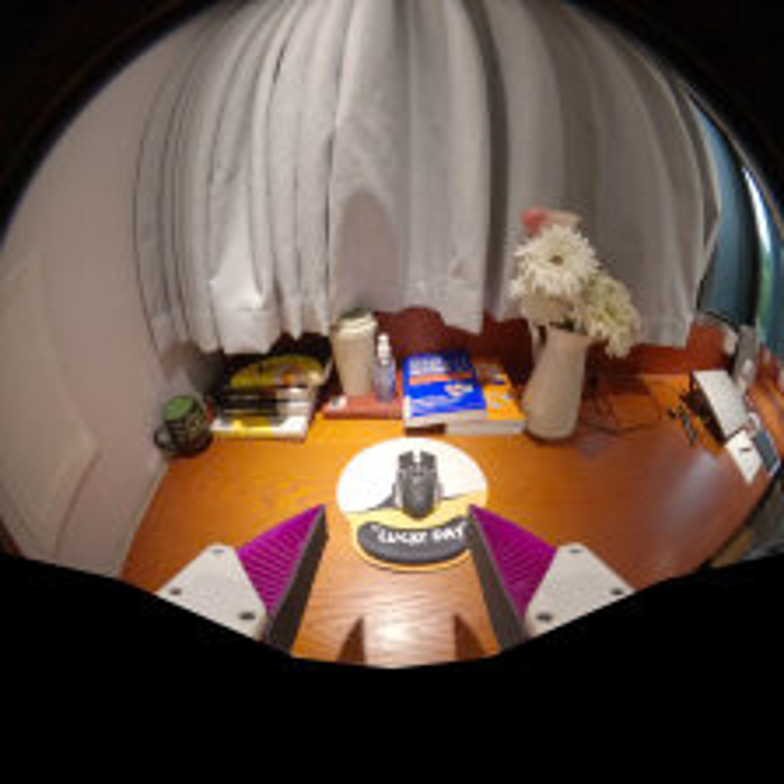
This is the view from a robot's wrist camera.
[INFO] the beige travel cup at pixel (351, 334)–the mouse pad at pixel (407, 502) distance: 30 centimeters
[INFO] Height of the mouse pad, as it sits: 4 centimeters
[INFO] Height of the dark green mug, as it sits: 10 centimeters
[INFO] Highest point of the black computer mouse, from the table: 4 centimeters
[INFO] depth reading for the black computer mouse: 41 centimeters
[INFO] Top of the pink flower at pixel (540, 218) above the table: 39 centimeters
